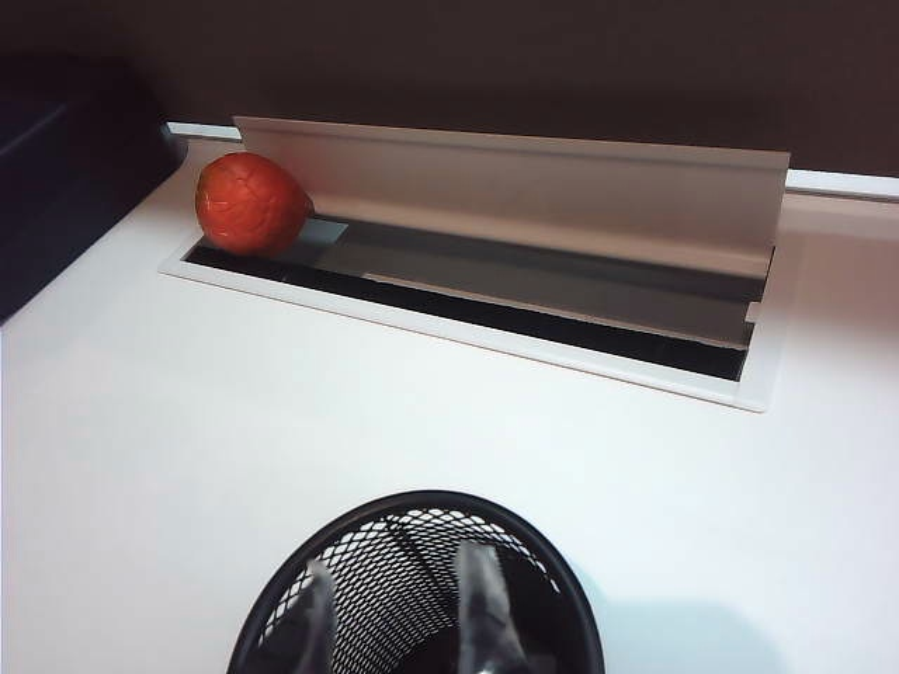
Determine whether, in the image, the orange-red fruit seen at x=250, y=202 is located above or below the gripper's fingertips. above
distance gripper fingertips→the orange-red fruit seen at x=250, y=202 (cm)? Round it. 38 centimeters
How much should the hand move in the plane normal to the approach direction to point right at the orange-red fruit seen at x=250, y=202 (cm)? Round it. left 14 centimeters; down 7 centimeters
